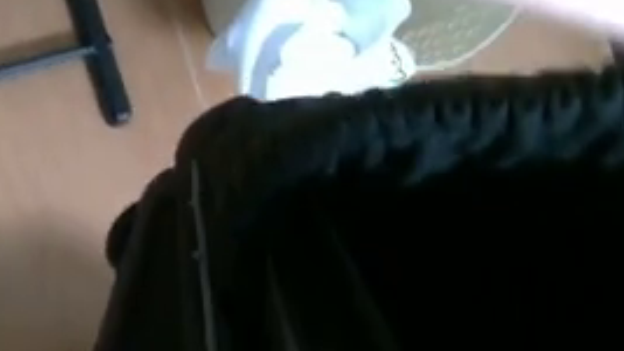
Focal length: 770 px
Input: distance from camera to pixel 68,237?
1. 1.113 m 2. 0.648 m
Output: 1
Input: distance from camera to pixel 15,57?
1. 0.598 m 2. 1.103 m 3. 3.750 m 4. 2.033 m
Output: 2
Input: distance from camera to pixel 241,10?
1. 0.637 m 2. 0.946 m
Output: 2
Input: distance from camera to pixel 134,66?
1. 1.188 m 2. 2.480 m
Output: 1
